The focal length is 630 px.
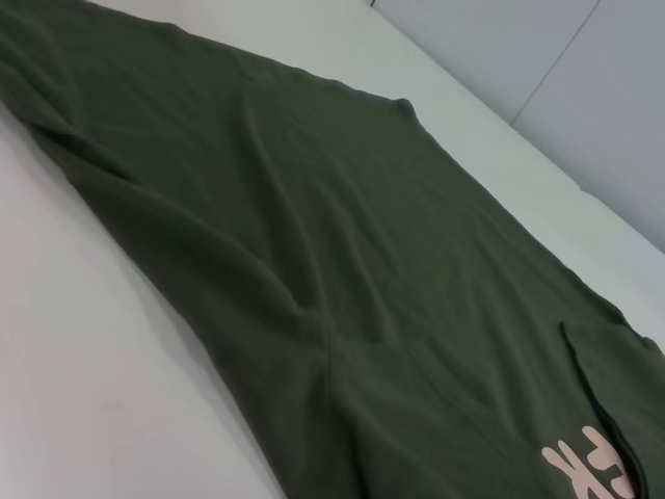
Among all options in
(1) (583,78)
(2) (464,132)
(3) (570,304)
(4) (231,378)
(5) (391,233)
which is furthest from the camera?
(1) (583,78)

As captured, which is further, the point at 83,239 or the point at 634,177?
the point at 634,177

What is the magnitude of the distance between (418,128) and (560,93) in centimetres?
39.9

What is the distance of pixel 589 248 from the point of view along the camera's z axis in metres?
0.724

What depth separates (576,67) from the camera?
100.4cm

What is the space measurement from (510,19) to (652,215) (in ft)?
1.316

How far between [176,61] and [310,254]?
0.819ft

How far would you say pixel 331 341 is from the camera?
326 millimetres

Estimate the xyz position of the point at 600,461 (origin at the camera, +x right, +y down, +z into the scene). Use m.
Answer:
(0.164, 0.124, 0.382)

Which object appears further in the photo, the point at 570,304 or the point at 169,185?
the point at 570,304

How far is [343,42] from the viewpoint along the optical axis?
0.913m

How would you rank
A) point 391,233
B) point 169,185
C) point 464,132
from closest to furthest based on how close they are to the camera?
point 169,185
point 391,233
point 464,132

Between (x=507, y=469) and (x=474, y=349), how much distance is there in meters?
0.100

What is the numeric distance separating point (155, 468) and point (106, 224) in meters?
0.142

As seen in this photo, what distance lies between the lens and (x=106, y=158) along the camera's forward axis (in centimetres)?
34.9

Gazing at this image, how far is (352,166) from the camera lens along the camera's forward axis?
55.9cm

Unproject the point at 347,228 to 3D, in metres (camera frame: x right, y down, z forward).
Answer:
(0.016, -0.019, 0.453)

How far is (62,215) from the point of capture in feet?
1.051

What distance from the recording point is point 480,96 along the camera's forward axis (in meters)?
1.114

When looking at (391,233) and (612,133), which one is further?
(612,133)

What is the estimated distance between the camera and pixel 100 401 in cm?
24.6

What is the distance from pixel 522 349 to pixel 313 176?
204 mm

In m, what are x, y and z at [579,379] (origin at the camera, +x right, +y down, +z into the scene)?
(0.179, 0.089, 0.452)
